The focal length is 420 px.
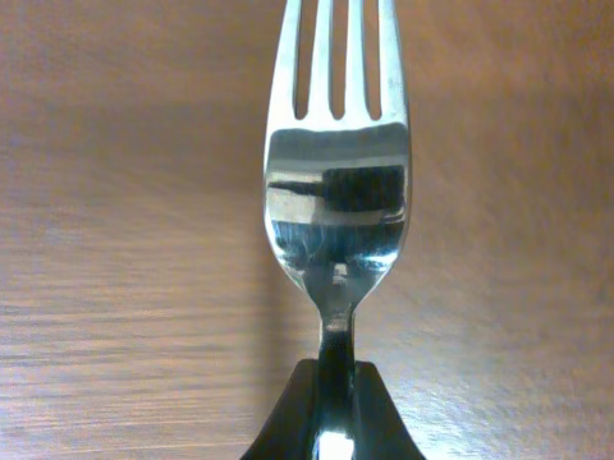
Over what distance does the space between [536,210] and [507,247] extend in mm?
17

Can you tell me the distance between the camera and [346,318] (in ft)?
0.265

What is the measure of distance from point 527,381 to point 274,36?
0.507ft

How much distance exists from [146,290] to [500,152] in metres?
0.135

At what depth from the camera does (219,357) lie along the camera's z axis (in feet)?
0.496

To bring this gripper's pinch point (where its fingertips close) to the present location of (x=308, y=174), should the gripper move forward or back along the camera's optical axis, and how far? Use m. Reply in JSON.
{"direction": "back", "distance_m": 0.023}

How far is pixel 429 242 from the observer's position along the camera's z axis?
0.146 meters

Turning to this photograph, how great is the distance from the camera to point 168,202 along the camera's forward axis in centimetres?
14.7

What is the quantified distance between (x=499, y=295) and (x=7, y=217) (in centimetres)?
17.6

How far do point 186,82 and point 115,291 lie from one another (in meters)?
0.077

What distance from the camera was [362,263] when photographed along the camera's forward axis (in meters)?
0.075

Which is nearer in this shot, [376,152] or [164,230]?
[376,152]

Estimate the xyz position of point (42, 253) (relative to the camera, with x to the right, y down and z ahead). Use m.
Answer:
(-0.092, 0.008, 0.149)

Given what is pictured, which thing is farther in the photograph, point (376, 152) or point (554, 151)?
point (554, 151)

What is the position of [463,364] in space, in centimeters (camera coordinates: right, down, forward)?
(5.8, 5.0, 15.0)

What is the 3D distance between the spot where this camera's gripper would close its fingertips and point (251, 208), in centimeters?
7.1

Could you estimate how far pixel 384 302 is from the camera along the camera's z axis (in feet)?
0.487

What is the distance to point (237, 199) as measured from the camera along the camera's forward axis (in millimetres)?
146

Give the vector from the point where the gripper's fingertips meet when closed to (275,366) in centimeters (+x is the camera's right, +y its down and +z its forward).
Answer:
(-1.7, 1.5, 5.6)

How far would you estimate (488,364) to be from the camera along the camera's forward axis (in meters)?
0.150

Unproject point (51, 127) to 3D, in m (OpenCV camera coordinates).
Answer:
(-0.087, -0.035, 0.146)

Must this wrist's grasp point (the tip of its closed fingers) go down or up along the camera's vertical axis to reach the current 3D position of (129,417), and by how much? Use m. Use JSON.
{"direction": "down", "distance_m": 0.033}

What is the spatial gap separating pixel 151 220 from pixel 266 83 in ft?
0.203

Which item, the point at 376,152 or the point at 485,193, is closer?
the point at 376,152

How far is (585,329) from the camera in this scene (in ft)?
0.485
